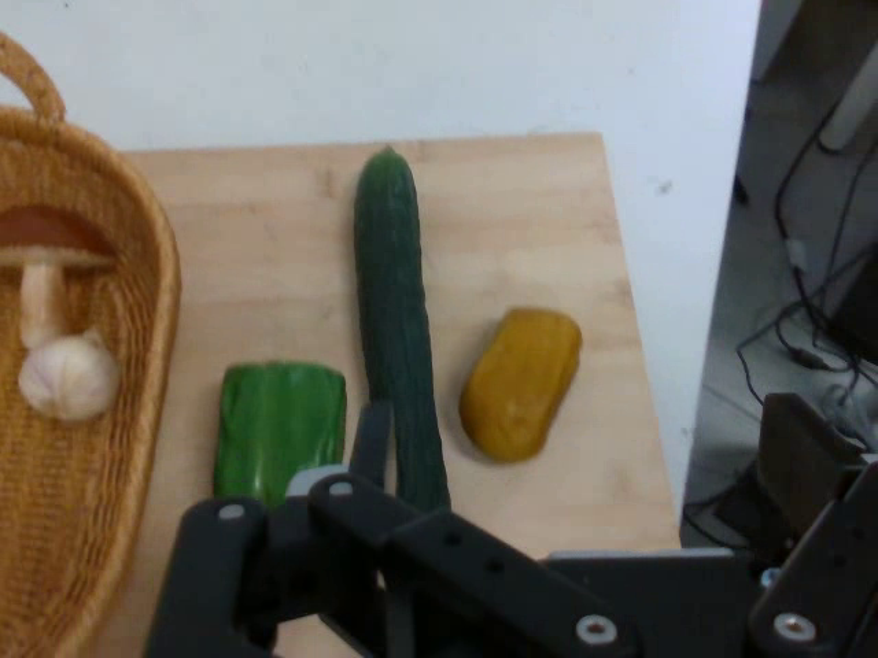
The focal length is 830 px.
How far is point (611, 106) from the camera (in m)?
0.60
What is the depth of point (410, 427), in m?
0.44
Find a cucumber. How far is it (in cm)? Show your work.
Pixel: (394, 325)
Edge pixels: (360, 334), (429, 327)
Size in pixels = sqrt((429 - 360)^2 + (334 - 327)^2) = 69 px
True size: about 3.9 cm
Depth = focal length * true size / size in pixels = 830 * 3.9 / 69 = 46.9 cm
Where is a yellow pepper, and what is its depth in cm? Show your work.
Pixel: (516, 387)
Edge pixels: (488, 454), (549, 310)
Size in pixels = sqrt((549 - 488)^2 + (454 - 310)^2) = 156 px
True size: about 8.8 cm
Depth = focal length * true size / size in pixels = 830 * 8.8 / 156 = 46.8 cm
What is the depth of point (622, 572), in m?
0.12
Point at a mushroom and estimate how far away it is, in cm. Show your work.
Pixel: (44, 239)
Edge pixels: (22, 278), (112, 251)
Size in pixels = sqrt((112 - 22)^2 + (278 - 251)^2) = 94 px
True size: about 5.0 cm
Depth = focal length * true size / size in pixels = 830 * 5.0 / 94 = 44.1 cm
